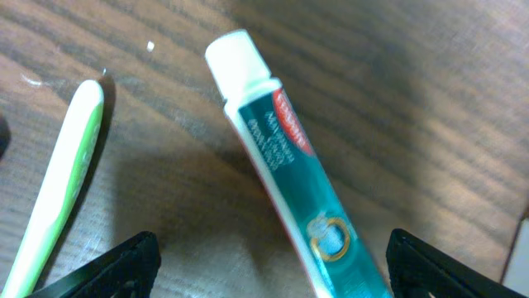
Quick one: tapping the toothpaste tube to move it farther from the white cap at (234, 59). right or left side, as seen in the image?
Left
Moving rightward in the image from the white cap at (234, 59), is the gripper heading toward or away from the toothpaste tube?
Toward
